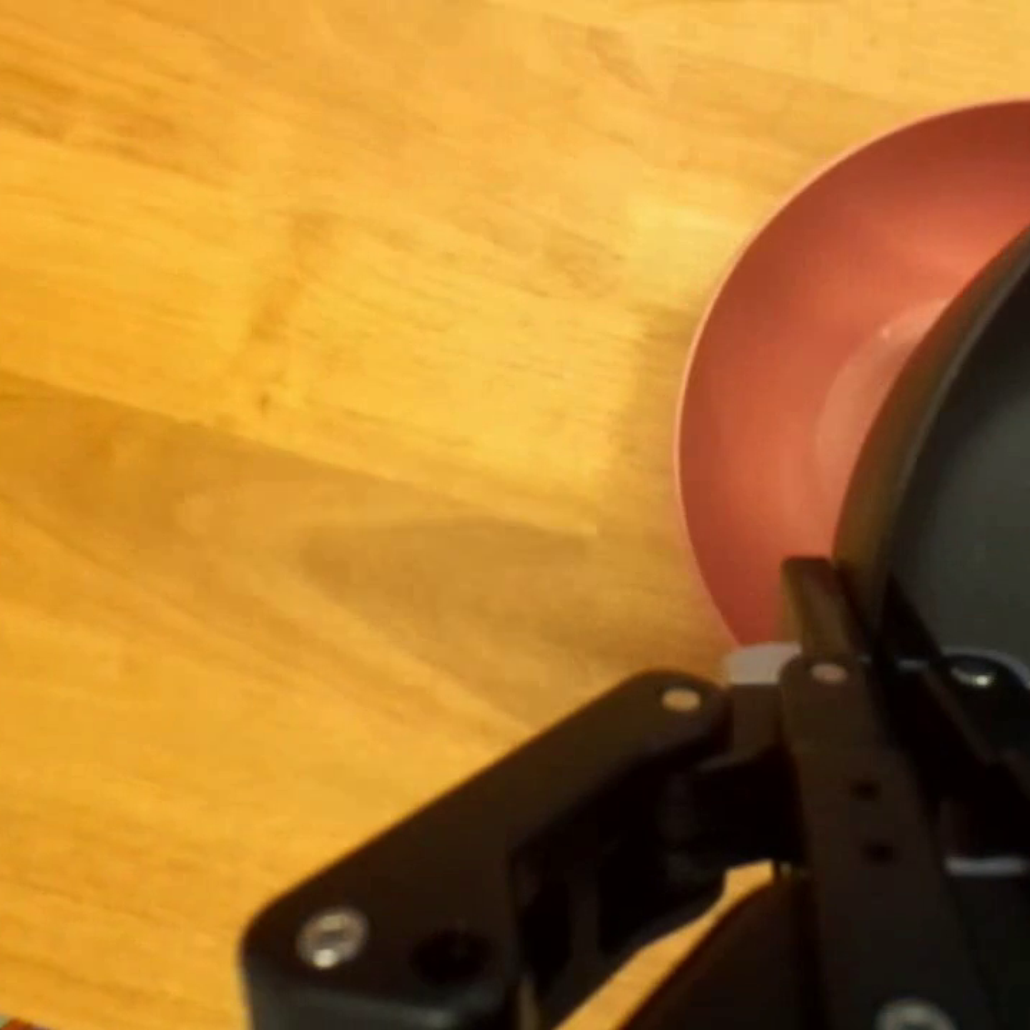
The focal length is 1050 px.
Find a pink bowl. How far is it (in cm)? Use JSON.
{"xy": [880, 238], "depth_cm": 29.7}
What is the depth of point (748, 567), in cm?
29.4
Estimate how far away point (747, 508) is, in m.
0.301
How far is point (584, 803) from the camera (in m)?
0.101
